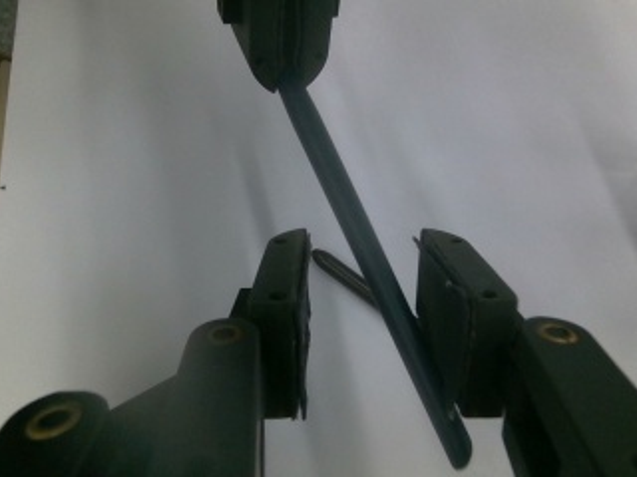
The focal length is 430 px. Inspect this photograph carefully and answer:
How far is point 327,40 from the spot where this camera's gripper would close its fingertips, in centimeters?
6.3

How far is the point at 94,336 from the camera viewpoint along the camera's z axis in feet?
0.555

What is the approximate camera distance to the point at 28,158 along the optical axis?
195 millimetres

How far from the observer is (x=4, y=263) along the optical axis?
0.586ft

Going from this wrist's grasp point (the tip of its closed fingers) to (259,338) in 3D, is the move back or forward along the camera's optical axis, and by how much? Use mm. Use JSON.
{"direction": "back", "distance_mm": 42}

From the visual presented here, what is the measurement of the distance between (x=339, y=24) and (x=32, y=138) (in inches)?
6.22

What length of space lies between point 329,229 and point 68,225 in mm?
111

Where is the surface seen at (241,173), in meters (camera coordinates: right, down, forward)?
(-0.034, -0.029, 0.194)

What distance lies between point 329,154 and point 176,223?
9.8cm

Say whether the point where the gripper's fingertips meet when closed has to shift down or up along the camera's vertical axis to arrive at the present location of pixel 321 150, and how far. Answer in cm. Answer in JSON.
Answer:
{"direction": "up", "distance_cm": 2.9}

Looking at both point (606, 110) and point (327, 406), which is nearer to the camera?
point (327, 406)

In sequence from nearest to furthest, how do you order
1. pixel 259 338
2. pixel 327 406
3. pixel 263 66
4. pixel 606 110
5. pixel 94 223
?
pixel 259 338, pixel 263 66, pixel 327 406, pixel 94 223, pixel 606 110

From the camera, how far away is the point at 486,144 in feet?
0.664

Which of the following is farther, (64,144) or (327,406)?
(64,144)

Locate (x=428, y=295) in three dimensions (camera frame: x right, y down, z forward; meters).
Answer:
(0.023, 0.012, 0.091)

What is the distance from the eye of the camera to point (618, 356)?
17.1 centimetres

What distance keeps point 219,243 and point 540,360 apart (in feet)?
0.470

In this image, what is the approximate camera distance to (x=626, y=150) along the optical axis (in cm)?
20.3

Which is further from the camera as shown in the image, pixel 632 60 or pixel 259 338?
pixel 632 60

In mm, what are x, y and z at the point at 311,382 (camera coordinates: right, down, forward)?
(-3, 55, 165)

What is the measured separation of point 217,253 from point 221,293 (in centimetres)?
1.7

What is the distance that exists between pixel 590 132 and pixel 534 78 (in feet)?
0.126

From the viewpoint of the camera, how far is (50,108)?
20.4 centimetres

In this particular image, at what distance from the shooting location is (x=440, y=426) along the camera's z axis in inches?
3.22

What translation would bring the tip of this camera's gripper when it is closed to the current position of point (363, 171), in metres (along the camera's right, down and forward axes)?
(0.010, -0.037, 0.084)

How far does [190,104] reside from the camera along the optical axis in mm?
206

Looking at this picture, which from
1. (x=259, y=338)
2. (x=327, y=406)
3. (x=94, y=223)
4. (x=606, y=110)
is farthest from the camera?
(x=606, y=110)
